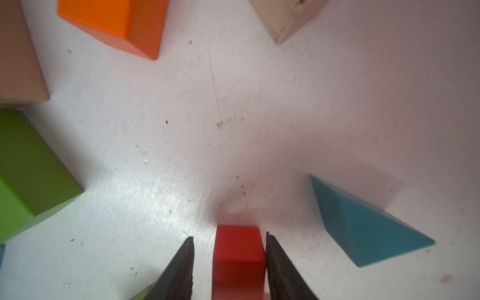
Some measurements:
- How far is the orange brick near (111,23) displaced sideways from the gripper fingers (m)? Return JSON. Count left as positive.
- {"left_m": 0.053}
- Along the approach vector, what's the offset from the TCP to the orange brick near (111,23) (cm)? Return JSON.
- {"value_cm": 2.4}
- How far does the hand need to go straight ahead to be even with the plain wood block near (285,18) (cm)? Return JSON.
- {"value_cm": 3.0}
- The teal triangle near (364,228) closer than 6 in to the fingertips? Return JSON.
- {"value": true}
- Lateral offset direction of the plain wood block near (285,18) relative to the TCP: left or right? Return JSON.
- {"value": "right"}
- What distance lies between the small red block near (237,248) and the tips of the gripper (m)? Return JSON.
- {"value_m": 0.011}
